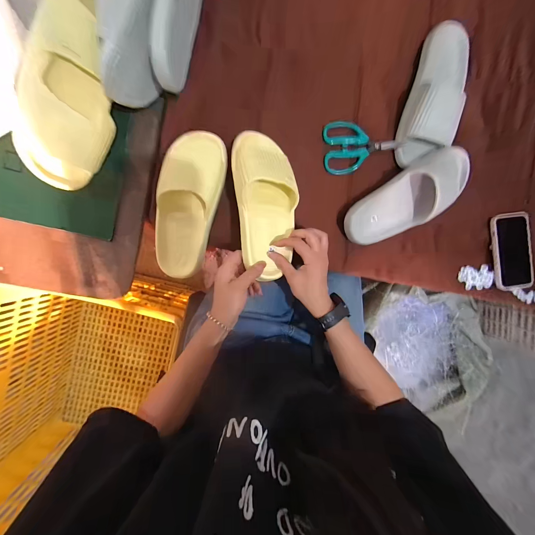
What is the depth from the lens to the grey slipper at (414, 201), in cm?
45.1
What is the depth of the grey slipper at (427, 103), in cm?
45.0
